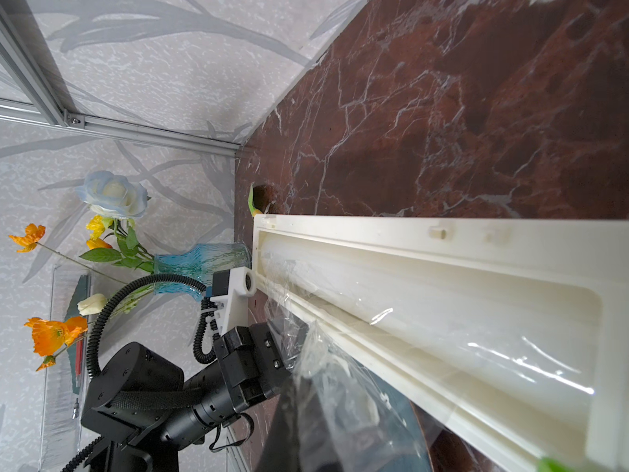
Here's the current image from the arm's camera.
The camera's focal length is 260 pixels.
> How far is the spot at <400, 67> from me, looking through this camera, in inches? Just the number.
9.9
> closer one? the spot at <179, 111> / the spot at <603, 294>
spot at <603, 294>
> I'm wondering how far the spot at <502, 65> is from the spot at <179, 111>. In inches, please. Just the number.
23.6
> For this image, is the spot at <383, 369> less than 3 inches away from the camera? (Y/N)
N
> How far is the spot at <383, 369> away from the spot at <603, 294>, in inches? Just the number.
4.0
